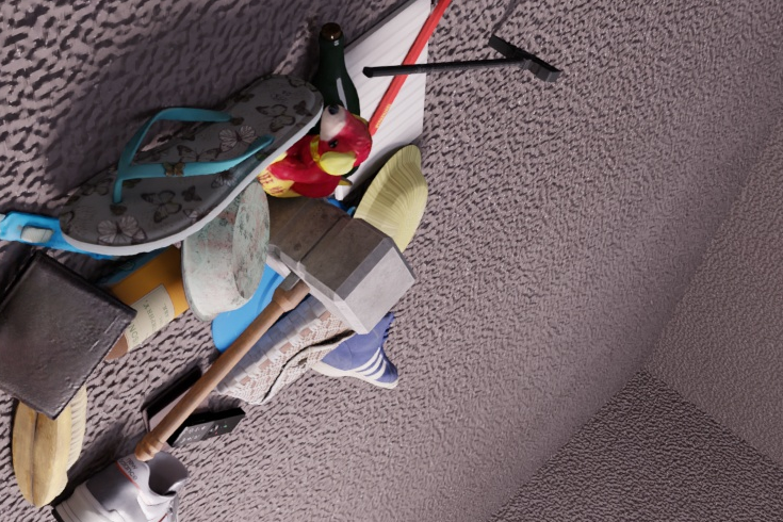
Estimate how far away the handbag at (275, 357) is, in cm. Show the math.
Opposite edges: (217, 395), (323, 304)
Physical size across the line of sight ≈ 16.7 cm
Apparent size = √((323 - 217)² + (395 - 304)²) = 140 px
Focal length ≈ 980 px
Distance from the camera = focal length × physical size / apparent size = 980 × 16.7 / 140 = 116.9 cm
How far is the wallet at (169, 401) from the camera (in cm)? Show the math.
Opposite edges: (188, 368), (203, 439)
Physical size across the line of sight ≈ 8.5 cm
Apparent size = √((203 - 188)² + (439 - 368)²) = 73 px
Distance from the camera = focal length × physical size / apparent size = 980 × 8.5 / 73 = 114.1 cm
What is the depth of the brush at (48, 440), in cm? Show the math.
Opposite edges: (85, 387), (34, 506)
Physical size across the line of sight ≈ 12.3 cm
Apparent size = √((85 - 34)² + (506 - 387)²) = 129 px
Distance from the camera = focal length × physical size / apparent size = 980 × 12.3 / 129 = 93.4 cm
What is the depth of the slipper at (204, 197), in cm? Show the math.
Opposite edges: (88, 251), (297, 78)
Physical size across the line of sight ≈ 22.4 cm
Apparent size = √((297 - 88)² + (251 - 78)²) = 271 px
Distance from the camera = focal length × physical size / apparent size = 980 × 22.4 / 271 = 81.0 cm
